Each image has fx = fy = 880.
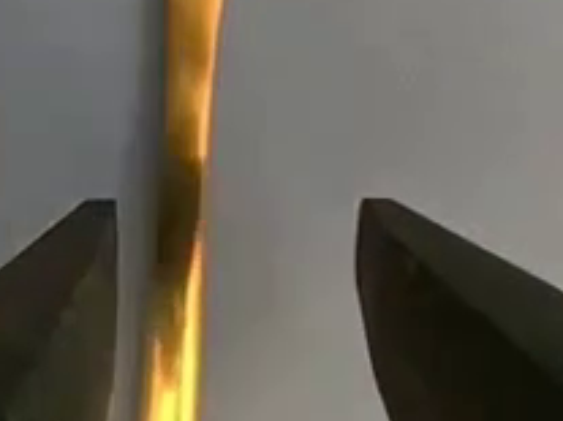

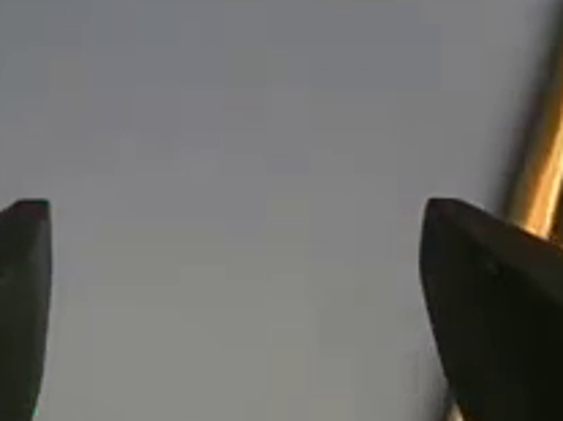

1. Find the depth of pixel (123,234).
162 millimeters.
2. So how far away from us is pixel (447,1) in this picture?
156 millimeters.
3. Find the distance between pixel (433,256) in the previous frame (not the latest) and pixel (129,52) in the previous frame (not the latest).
47 millimeters.
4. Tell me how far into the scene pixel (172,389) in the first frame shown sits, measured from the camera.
122 millimeters.
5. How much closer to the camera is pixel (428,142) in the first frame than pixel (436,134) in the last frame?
41 millimeters.
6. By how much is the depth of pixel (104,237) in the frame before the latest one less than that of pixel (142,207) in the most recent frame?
68 millimeters.
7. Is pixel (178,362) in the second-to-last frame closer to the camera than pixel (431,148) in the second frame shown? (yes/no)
Yes.
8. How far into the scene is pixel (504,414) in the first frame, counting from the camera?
78 millimeters.
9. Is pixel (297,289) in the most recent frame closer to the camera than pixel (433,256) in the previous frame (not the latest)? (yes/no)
No.
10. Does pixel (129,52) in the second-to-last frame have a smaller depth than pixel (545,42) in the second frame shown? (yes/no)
Yes.
